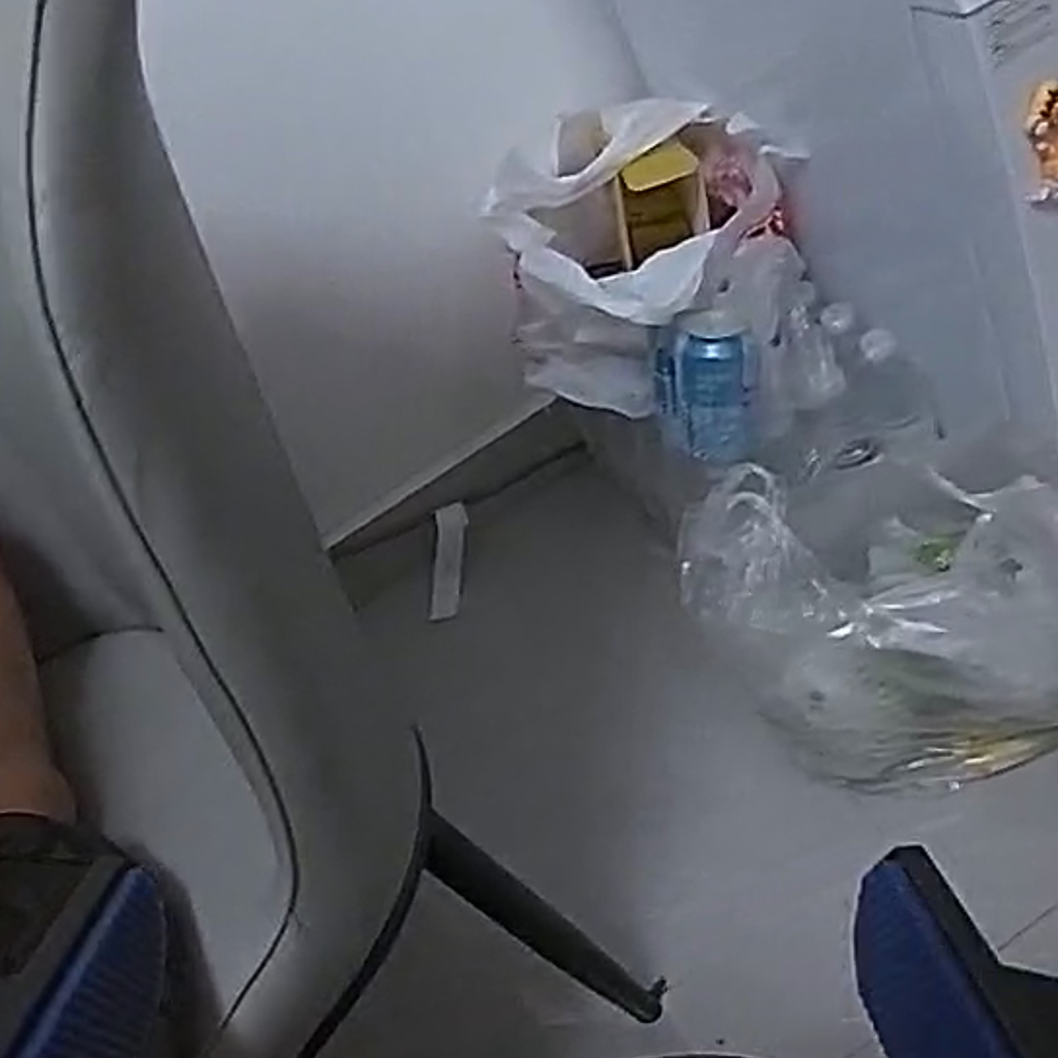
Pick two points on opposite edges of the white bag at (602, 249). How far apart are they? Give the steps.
True size ≈ 30.5 cm
Edge pixels: (525, 365), (701, 103)
Size in pixels = √((701 - 525)² + (365 - 103)²) = 316 px
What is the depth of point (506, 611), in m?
1.293
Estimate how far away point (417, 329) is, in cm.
125.8
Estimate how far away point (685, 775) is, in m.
1.047
